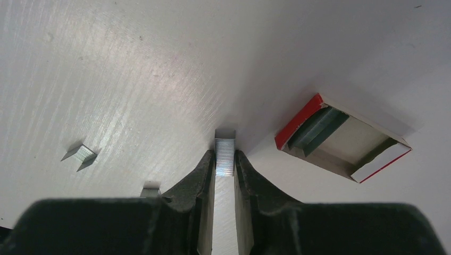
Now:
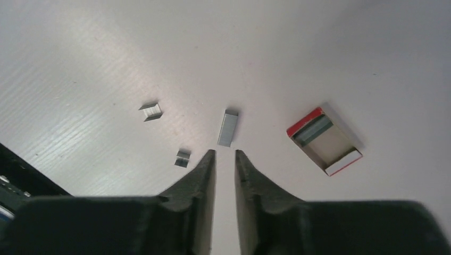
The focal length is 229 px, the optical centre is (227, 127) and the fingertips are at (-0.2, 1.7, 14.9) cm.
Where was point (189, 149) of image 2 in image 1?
[154, 184]
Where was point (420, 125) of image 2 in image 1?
out of view
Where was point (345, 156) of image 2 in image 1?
[382, 152]
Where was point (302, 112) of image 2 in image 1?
[291, 109]
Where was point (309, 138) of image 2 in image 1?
[316, 140]
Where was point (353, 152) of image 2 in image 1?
[394, 146]
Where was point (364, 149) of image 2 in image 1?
[412, 134]
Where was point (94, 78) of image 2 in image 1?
out of view
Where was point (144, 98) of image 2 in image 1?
[64, 143]
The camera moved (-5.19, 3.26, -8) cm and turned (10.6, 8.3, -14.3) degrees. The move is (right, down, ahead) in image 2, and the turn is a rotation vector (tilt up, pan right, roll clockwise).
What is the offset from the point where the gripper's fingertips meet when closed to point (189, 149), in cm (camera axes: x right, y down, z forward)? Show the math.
In image 1: (154, 184)
Lens distortion: small
Without the rotation = (154, 184) rotated by (-10.6, -8.3, 14.3) degrees = (90, 209)
Parallax in x = 90 - 189 = -99 px
Pixels from centre = 90 - 227 = -137 px
Depth = (focal length * move right - pixels from centre * move ahead) / parallax = (229 * (-5.19) - (-137) * (-8)) / (-99) = (-1188.51 - 1096) / (-99) = -2284.51 / (-99) = 23.1 cm
Right of the camera = (x - centre x) * depth / focal length = (189 - 227) * 23.1 / 229 = -3.8 cm
Down from the camera = (y - centre y) * depth / focal length = (149 - 127) * 23.1 / 229 = 2.2 cm
Offset = (right, down, depth) - fingertips = (-3.8, 2.2, 23.1) - (-0.2, 1.7, 14.9) = (-3.6, 0.5, 8.2) cm
Would the fingertips close on that exact spot? no
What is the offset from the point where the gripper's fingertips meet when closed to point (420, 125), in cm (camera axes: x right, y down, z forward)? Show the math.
In image 1: out of view, so can't triangulate
Estimated depth ~ 20.9 cm
Right of the camera ~ 17.9 cm
Down from the camera ~ -0.2 cm
Offset = (right, down, depth) - fingertips = (17.9, -0.2, 20.9) - (-0.2, 1.7, 14.9) = (18.1, -1.9, 6.0) cm
Would the fingertips close on that exact spot? no
